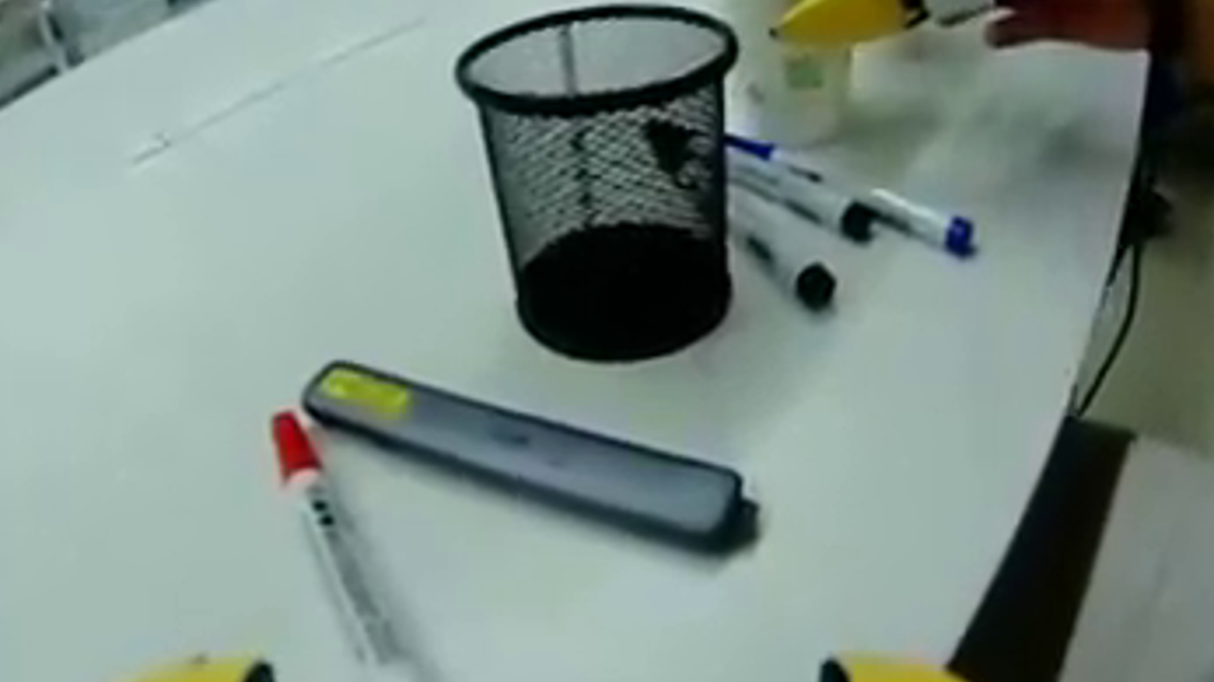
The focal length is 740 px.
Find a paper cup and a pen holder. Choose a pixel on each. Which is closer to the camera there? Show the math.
Paper cup: at (792, 92), depth ≈ 32.8 cm
Pen holder: at (600, 106), depth ≈ 19.0 cm
Depths: 19.0 < 32.8
Answer: pen holder
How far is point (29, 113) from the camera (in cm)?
77.1
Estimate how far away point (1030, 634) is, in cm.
25.3
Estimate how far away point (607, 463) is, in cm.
20.4
